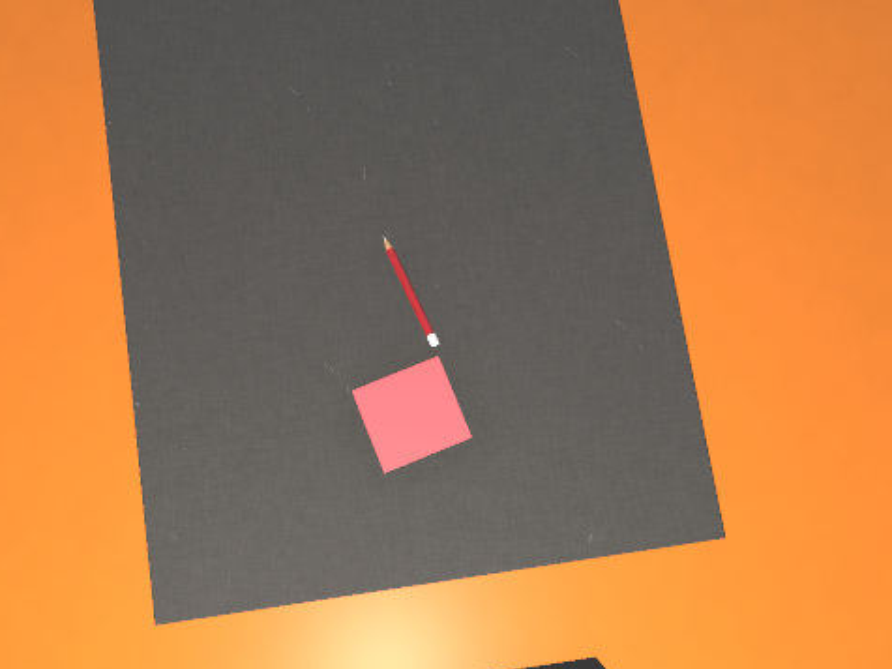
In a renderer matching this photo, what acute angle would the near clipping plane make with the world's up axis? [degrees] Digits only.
81
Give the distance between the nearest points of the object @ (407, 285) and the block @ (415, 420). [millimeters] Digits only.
16
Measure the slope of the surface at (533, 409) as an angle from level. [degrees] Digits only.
0
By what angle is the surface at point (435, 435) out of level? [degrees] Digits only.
0
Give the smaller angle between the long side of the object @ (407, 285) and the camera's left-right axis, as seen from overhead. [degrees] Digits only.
64
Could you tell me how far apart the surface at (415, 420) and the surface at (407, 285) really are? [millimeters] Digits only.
145
